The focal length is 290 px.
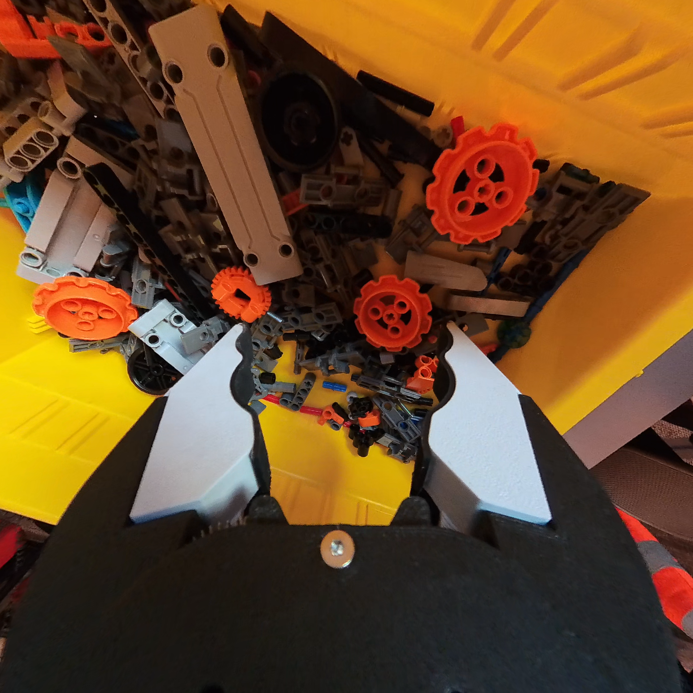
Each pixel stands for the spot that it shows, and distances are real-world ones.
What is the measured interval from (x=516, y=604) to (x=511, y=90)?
0.387 ft

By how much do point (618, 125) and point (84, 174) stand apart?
181 millimetres

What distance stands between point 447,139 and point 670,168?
2.75 inches

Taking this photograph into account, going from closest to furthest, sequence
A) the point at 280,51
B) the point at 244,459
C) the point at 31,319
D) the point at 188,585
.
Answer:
the point at 188,585 → the point at 244,459 → the point at 280,51 → the point at 31,319

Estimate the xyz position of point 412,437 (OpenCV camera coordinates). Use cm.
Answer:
(4.3, 5.8, 18.7)

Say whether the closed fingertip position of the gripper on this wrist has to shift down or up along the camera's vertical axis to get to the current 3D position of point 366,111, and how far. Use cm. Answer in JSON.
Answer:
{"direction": "up", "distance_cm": 7.1}

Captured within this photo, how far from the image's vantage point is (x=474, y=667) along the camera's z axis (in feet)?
0.13

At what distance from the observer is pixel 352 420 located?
0.677ft

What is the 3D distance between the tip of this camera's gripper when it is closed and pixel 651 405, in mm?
188

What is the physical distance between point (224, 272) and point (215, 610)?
0.13 metres

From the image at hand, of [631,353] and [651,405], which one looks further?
[651,405]

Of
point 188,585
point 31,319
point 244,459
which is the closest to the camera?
point 188,585

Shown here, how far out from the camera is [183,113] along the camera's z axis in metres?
0.10

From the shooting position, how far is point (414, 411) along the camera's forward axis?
0.20 meters

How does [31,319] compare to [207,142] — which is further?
[31,319]

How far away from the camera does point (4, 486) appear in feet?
0.43

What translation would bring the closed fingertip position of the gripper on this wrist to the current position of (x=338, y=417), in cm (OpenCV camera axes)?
(-0.5, 6.4, 4.8)

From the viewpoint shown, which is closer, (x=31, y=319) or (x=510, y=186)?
(x=510, y=186)

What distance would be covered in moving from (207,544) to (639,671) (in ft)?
0.22

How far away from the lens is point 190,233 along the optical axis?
13.0 centimetres

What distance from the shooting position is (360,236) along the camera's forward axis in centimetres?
13.4

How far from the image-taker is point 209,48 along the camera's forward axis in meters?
0.10

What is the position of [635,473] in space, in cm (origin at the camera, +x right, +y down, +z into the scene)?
(31.7, 13.9, 32.0)

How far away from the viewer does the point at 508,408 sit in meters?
0.08

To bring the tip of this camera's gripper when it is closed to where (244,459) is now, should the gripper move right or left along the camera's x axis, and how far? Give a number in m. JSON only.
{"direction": "left", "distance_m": 0.024}

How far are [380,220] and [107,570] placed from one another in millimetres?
133

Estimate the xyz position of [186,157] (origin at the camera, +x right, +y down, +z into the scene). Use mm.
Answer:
(-64, -76, 116)
